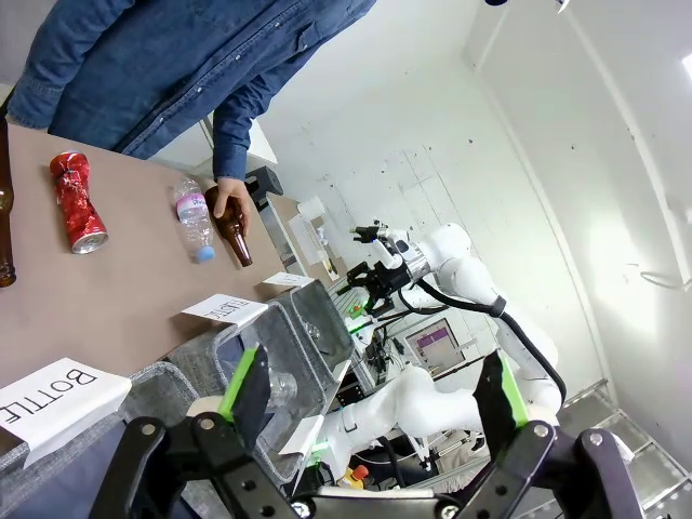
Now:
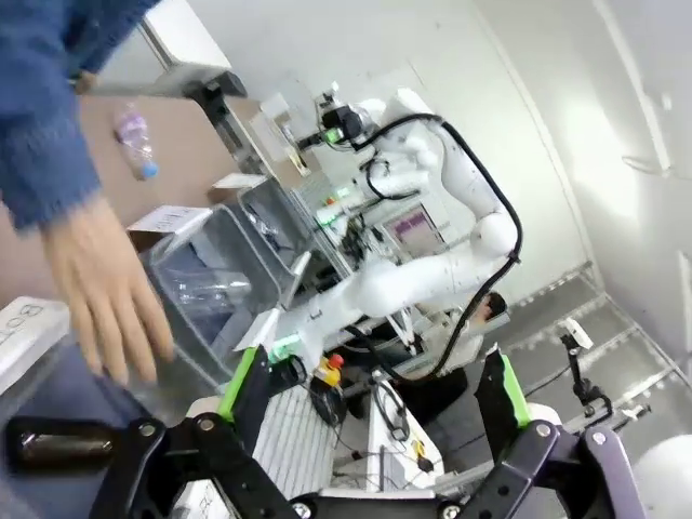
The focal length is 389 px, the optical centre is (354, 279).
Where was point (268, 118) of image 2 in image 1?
[306, 220]
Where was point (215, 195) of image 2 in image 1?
[266, 290]
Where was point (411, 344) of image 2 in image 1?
[427, 459]
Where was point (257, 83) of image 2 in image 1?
[291, 182]
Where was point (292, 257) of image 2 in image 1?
[332, 363]
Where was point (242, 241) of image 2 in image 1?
[292, 341]
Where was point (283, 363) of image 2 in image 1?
[312, 469]
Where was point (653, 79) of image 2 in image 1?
[677, 193]
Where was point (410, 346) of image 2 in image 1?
[425, 462]
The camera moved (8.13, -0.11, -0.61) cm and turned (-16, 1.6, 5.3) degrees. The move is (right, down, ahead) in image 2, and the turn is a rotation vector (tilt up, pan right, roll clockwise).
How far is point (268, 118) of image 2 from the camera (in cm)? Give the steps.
Same point in image 1: (306, 220)
Lens distortion: too large to triangulate
Depth ≈ 209.3 cm
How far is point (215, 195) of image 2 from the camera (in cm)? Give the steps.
Same point in image 1: (266, 290)
Lens distortion: too large to triangulate
Depth ≈ 88.3 cm
